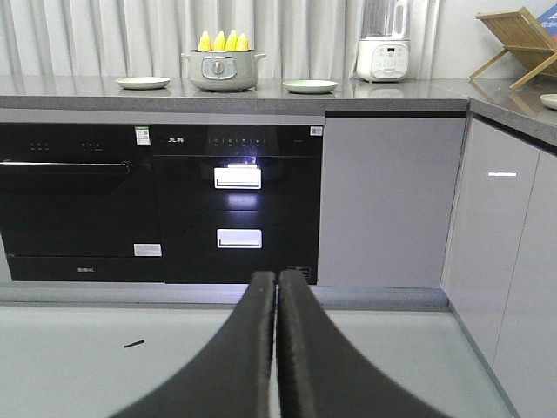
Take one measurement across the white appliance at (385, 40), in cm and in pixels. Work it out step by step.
Real size: about 20.3 cm
Opposite edges: (359, 40), (409, 41)
Size in pixels = sqrt((409 - 359)^2 + (41 - 40)^2) = 50 px
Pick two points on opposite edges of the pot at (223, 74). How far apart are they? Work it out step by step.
Real size: about 12.5 cm
Opposite edges: (223, 51), (223, 89)
Size in pixels = 89 - 51 = 38 px
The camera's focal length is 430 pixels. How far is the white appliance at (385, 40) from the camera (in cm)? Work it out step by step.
Distance from the camera = focal length * real size / size in pixels = 430 * 20.3 / 50 = 174.6 cm
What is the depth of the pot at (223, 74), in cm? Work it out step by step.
Distance from the camera = focal length * real size / size in pixels = 430 * 12.5 / 38 = 141.4 cm
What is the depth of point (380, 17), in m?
1.840
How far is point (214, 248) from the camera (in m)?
1.633
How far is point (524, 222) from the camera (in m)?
1.070
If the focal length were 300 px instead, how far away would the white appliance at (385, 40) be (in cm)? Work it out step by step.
Distance from the camera = focal length * real size / size in pixels = 300 * 20.3 / 50 = 121.8 cm
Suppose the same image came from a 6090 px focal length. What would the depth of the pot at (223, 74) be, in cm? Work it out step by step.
Distance from the camera = focal length * real size / size in pixels = 6090 * 12.5 / 38 = 2003.3 cm
